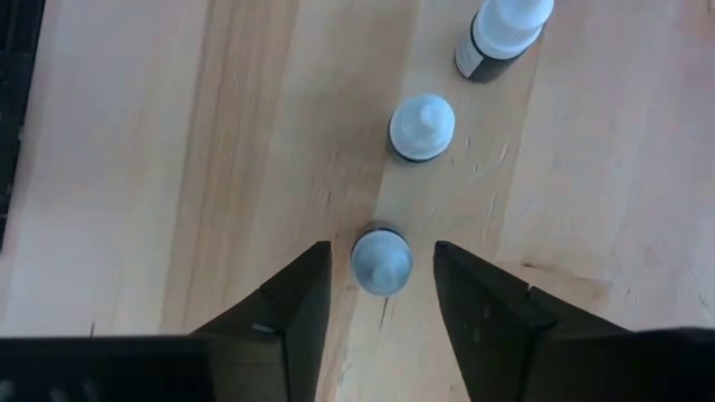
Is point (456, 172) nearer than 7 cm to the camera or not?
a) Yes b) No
b)
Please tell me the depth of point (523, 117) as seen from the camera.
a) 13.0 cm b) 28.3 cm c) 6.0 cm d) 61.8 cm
a)
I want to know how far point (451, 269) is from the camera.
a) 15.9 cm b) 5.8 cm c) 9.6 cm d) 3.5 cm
c)
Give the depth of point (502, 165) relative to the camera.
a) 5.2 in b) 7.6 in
a)
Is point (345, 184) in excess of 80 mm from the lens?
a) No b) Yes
b)
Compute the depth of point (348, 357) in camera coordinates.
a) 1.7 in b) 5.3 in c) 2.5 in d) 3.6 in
b)
